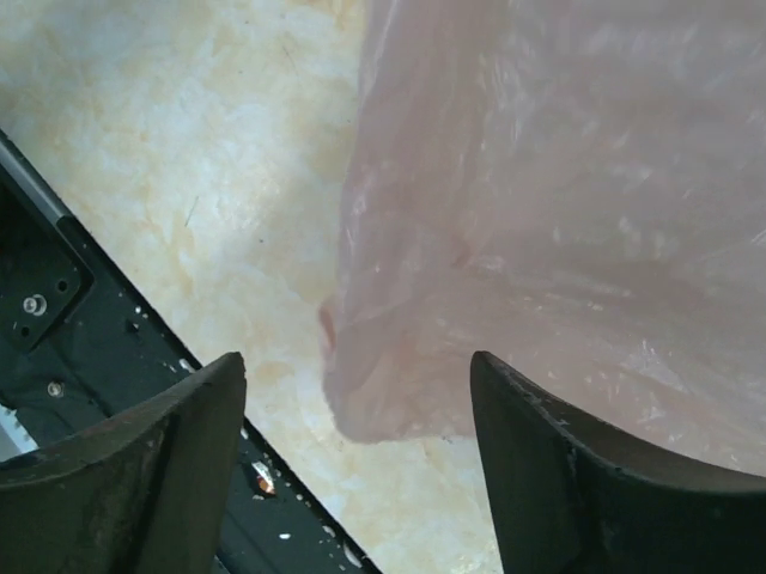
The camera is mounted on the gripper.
Prompt: Tell me how much farther the gripper must advance to line up with the pink bag near (612, 190).
Response: 11.6 centimeters.

Prompt: How much do the fingers need to go left or right to get in line with the pink bag near (612, 190)?
Response: Right: 12.0 centimeters.

